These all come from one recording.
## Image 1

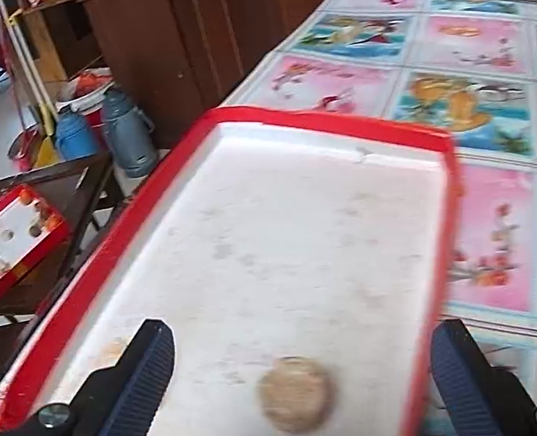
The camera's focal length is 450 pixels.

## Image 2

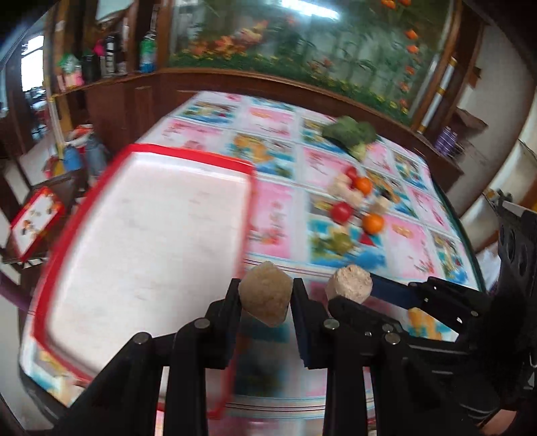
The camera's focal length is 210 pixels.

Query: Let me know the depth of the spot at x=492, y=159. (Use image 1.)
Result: ~30.8 cm
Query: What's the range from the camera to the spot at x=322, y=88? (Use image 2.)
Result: ~102.0 cm
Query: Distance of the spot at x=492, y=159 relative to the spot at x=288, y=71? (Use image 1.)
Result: ~23.6 cm
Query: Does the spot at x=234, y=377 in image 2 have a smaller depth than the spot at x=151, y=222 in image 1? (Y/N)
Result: Y
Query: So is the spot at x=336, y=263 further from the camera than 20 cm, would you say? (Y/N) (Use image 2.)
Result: Y
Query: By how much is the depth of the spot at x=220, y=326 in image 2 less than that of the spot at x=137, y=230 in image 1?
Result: 21.8 cm
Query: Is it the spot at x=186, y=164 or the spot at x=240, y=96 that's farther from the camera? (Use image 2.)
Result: The spot at x=240, y=96
